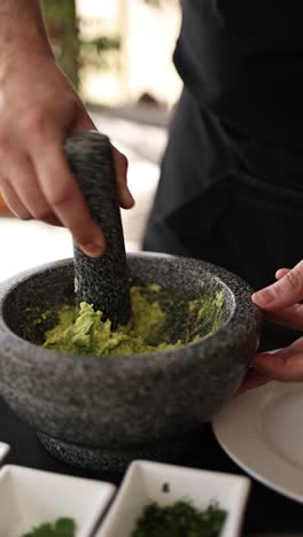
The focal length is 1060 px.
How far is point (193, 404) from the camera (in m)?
0.70
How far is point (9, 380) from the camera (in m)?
0.70
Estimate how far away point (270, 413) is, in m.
0.78
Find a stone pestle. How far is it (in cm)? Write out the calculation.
Pixel: (106, 213)
Endpoints: (90, 131), (113, 326)
Span in pixels = sqrt((113 - 90)**2 + (326 - 131)**2) = 196 px
Real span ~ 14.5 cm
Distance from the camera = focal length * real span / span in pixels = 1060 * 14.5 / 196 = 78.4 cm
